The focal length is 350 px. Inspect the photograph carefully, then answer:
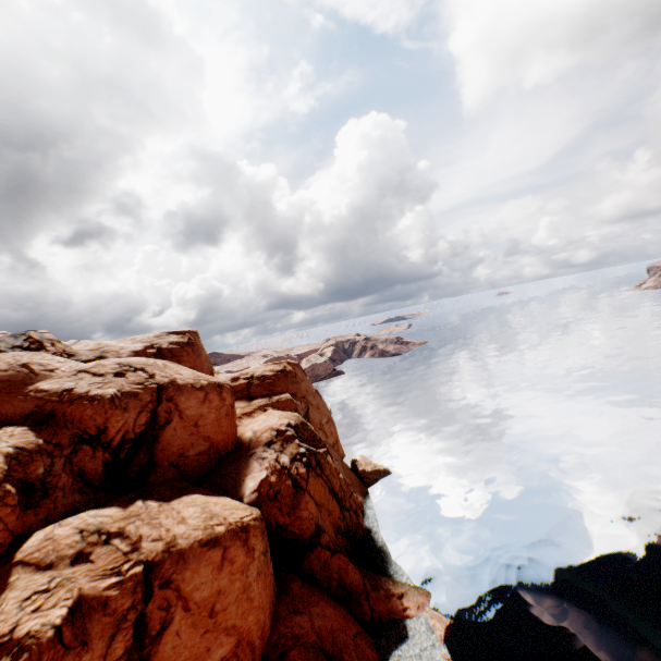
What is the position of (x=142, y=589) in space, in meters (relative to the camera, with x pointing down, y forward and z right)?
(14.23, 19.03, -10.30)

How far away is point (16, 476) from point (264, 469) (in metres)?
16.9

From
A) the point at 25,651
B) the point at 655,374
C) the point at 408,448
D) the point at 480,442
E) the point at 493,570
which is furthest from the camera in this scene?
the point at 655,374

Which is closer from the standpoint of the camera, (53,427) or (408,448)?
(53,427)

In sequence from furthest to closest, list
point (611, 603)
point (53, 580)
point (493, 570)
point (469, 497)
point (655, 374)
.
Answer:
point (655, 374) > point (469, 497) > point (493, 570) > point (611, 603) > point (53, 580)

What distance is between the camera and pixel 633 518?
3456 cm

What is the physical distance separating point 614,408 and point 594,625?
1727 inches

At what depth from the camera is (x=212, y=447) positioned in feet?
114

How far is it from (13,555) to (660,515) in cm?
5229

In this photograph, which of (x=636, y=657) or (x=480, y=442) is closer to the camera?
(x=636, y=657)

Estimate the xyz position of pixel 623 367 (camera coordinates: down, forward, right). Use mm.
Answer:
(8358, 76224, 64120)

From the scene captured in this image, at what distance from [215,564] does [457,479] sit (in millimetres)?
36330

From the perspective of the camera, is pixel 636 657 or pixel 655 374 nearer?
pixel 636 657

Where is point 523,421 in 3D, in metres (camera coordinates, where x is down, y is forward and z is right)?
(16.25, 61.06, 33.79)

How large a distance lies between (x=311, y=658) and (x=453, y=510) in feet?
81.9

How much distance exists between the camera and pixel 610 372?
2944 inches

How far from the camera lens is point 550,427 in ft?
186

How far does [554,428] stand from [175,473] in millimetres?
55971

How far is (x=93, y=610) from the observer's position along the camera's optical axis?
56.7 ft

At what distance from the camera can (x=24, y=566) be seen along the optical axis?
60.3ft

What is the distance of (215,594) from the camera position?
70.8 ft

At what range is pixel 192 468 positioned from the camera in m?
33.1

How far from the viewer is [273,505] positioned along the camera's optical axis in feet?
98.7
